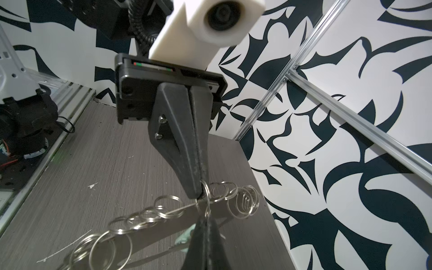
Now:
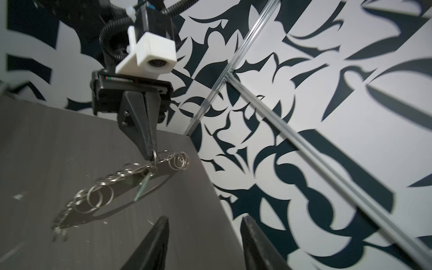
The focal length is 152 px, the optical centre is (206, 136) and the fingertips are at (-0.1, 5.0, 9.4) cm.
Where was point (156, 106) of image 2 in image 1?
[206, 108]
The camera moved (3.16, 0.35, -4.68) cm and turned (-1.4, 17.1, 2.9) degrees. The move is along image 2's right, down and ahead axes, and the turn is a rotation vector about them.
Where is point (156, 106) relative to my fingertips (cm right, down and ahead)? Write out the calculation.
In image 1: (206, 108)
Lens distortion: small
Without the rotation = (206, 108) rotated by (1.4, -17.1, -2.9) degrees = (158, 104)
Shift in x = 158 − 156 = 2 px, too small to triangulate
Depth by eye ≈ 20.2 cm
Right of the camera ≈ -6.7 cm
Down from the camera ≈ -3.7 cm
Offset = (right, down, depth) − fingertips = (-6.7, -3.7, 20.2) − (-0.1, 5.0, 9.4) = (-6.6, -8.7, 10.8) cm
Between the fingers? no
